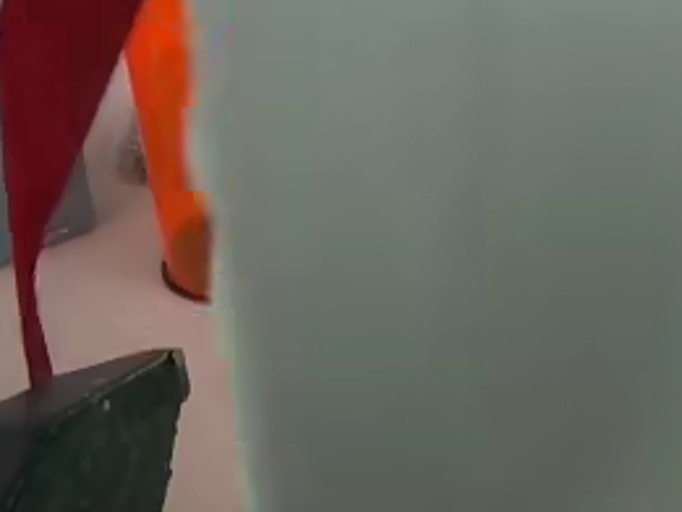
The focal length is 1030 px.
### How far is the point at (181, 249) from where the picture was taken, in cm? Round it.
It's 33 centimetres away.

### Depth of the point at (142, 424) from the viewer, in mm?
91 millimetres, roughly.

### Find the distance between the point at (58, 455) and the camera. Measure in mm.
Depth: 74 millimetres.

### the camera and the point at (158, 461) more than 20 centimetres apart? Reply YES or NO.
NO

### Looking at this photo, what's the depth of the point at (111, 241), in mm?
About 365 millimetres from the camera.

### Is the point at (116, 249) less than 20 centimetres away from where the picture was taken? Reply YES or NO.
NO

